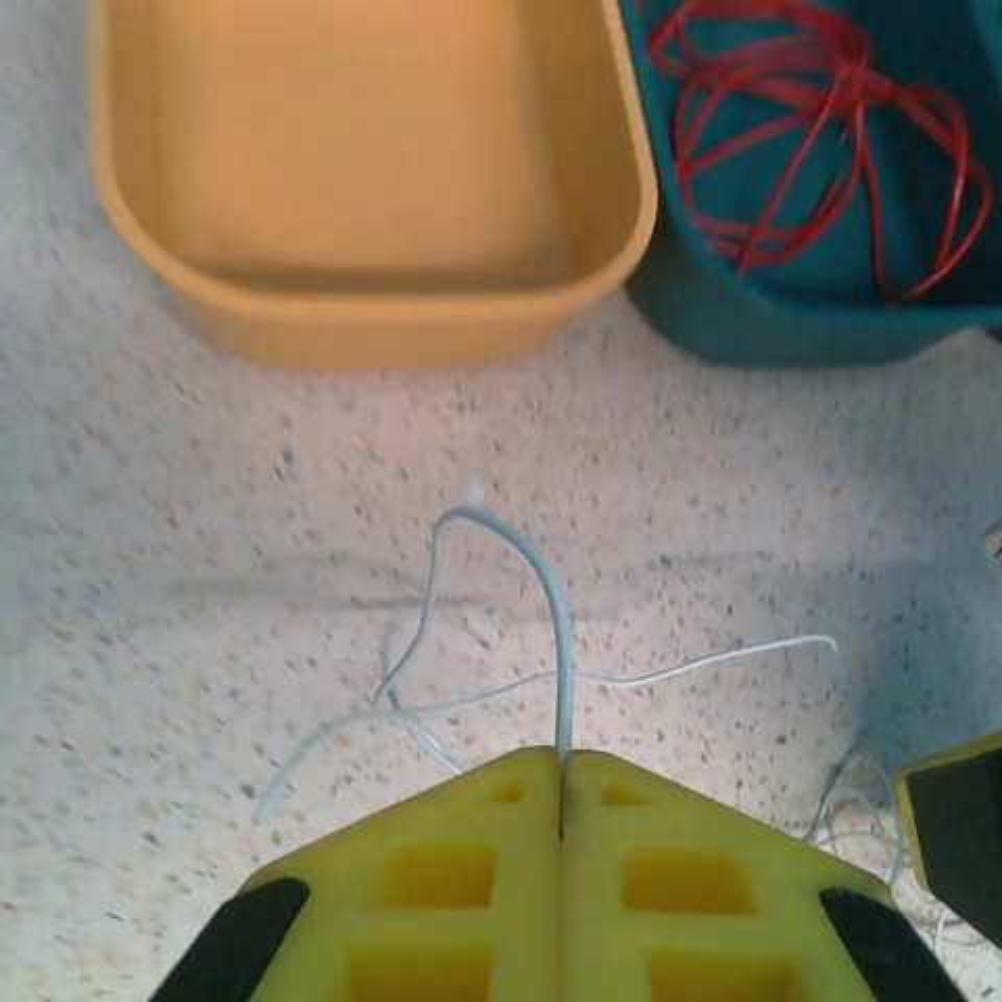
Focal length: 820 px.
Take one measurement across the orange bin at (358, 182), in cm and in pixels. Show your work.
Physical size ≈ 16.0 cm
Edge pixels: (99, 183), (654, 183)
Apparent size = 654 - 99 = 555 px
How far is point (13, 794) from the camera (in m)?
0.222
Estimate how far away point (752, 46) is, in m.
0.369
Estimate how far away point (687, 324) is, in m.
0.296
